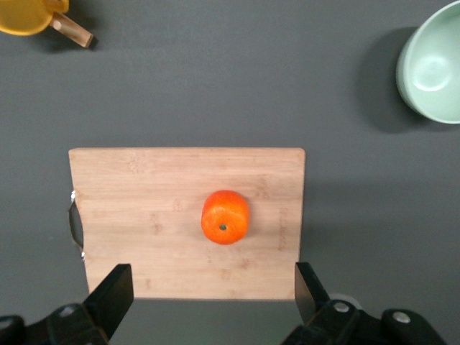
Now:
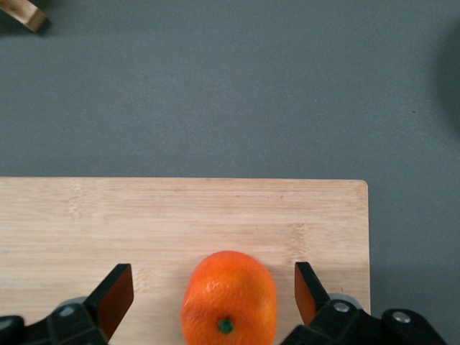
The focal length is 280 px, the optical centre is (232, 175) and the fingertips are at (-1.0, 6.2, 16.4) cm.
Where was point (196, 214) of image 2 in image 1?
[205, 169]
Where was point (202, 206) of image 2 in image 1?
[208, 165]
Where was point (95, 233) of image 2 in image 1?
[147, 181]
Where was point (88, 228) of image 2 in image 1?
[142, 178]
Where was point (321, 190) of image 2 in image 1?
[277, 155]
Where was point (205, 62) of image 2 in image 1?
[205, 69]
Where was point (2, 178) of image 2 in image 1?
[87, 149]
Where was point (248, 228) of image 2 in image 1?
[235, 177]
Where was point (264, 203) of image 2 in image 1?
[243, 163]
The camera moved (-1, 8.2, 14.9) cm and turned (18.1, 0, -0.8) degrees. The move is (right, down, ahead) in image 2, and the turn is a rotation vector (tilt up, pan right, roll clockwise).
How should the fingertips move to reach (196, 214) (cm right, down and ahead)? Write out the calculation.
In image 1: (205, 169)
Lens distortion: small
With the camera's turn undone = (205, 169) rotated by (-18.1, 0, 0.8) degrees = (203, 260)
Parallax in y = 260 - 214 = 46 px
Pixels from centre = 260 - 175 = 85 px
Depth = (focal length · move down - pixels from centre · move ahead) / parallax = (280 · 8.2 - 85 · 14.9) / 46 = (2296 - 1266.5) / 46 = 1029.5 / 46 = 22.4 cm
Right of the camera = (x - centre x) · depth / focal length = (196 - 232) · 22.4 / 280 = -2.9 cm
Down from the camera = (y - centre y) · depth / focal length = (214 - 175) · 22.4 / 280 = 3.1 cm
Offset = (right, down, depth) - fingertips = (-2.9, 3.1, 22.4) - (-1.0, 6.2, 16.4) = (-1.9, -3.1, 6.0) cm
Between the fingers? no
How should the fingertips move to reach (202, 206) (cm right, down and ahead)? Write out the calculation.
In image 1: (208, 165)
Lens distortion: small
With the camera's turn undone = (208, 165) rotated by (-18.1, 0, 0.8) degrees = (207, 255)
Parallax in y = 255 - 206 = 49 px
Pixels from centre = 255 - 175 = 80 px
Depth = (focal length · move down - pixels from centre · move ahead) / parallax = (280 · 8.2 - 80 · 14.9) / 49 = (2296 - 1192) / 49 = 1104 / 49 = 22.5 cm
Right of the camera = (x - centre x) · depth / focal length = (202 - 232) · 22.5 / 280 = -2.4 cm
Down from the camera = (y - centre y) · depth / focal length = (206 - 175) · 22.5 / 280 = 2.5 cm
Offset = (right, down, depth) - fingertips = (-2.4, 2.5, 22.5) - (-1.0, 6.2, 16.4) = (-1.4, -3.7, 6.1) cm
Between the fingers? no
